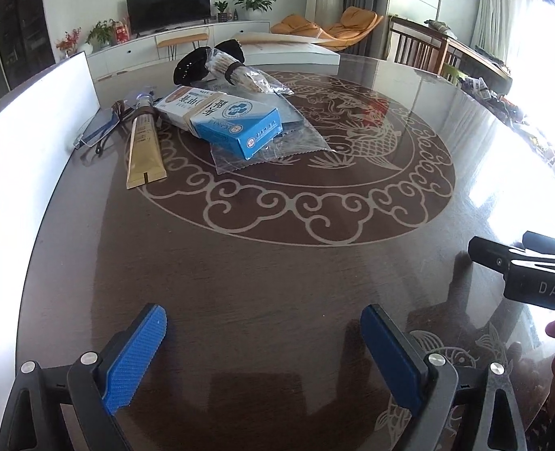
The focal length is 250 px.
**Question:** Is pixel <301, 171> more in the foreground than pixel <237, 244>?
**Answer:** Nope

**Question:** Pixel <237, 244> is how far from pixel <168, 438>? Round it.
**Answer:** 11 cm

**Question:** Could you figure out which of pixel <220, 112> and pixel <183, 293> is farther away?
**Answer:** Pixel <220, 112>

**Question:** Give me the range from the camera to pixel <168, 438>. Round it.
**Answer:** 7 cm

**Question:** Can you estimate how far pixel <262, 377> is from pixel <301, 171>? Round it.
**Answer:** 14 cm

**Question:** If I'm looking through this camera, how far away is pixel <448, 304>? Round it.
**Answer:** 12 cm

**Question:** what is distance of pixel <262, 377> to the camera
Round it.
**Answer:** 10 cm

